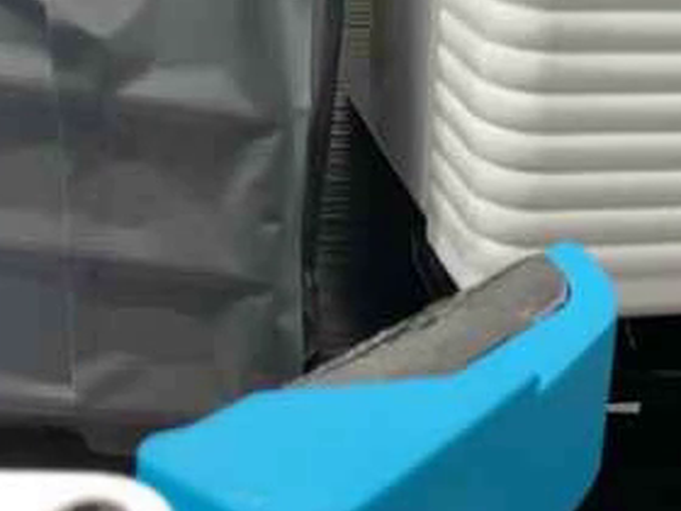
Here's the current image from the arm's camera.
What is the true 3D distance from pixel x=54, y=375 to the taped grey block at x=91, y=164?
Answer: It comes to 0.052 metres.
From the camera's point of view, is pixel x=473, y=200 or pixel x=54, y=375 farther away?
Answer: Probably pixel x=54, y=375.
What depth would a depth sensor at the camera report for the taped grey block at x=91, y=164?
Answer: Maybe 0.218 metres.
Distance between pixel x=3, y=402 and pixel x=606, y=191 please
Answer: Somewhere around 0.141 metres.
